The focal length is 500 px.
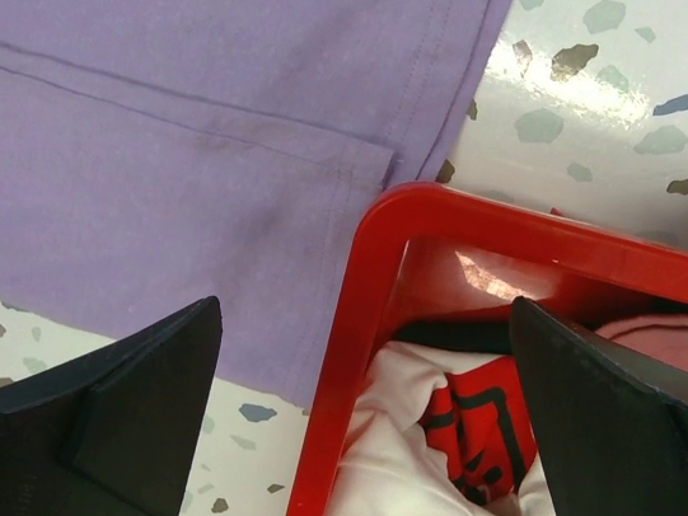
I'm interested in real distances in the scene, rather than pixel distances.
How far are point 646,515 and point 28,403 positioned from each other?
95mm

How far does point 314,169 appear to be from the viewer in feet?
0.725

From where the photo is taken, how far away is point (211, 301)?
145 mm

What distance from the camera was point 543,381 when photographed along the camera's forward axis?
120mm

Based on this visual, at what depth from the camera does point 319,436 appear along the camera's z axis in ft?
0.563

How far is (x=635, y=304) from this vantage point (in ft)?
0.705

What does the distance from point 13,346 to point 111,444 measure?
22.9 cm

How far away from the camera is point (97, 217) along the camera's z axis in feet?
0.797

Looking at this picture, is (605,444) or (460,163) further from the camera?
(460,163)

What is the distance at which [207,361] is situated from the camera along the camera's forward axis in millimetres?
140

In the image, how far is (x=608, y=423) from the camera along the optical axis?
8.7 centimetres

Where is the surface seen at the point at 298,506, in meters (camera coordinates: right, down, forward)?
(-0.016, 0.090, 0.182)

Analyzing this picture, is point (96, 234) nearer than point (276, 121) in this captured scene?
No

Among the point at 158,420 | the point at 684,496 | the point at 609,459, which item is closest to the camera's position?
the point at 684,496

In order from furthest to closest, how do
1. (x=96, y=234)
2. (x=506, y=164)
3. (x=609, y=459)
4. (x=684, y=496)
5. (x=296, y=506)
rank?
(x=96, y=234)
(x=506, y=164)
(x=296, y=506)
(x=609, y=459)
(x=684, y=496)

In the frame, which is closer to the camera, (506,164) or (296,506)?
(296,506)

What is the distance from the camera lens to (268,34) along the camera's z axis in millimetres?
207

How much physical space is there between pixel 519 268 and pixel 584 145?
0.059m

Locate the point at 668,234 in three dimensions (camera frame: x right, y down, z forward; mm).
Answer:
(142, -10, 210)

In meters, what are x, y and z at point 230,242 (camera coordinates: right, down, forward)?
(-0.053, -0.008, 0.238)

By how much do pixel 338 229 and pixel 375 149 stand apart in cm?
4.0

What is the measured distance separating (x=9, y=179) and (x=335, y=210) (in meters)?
0.156
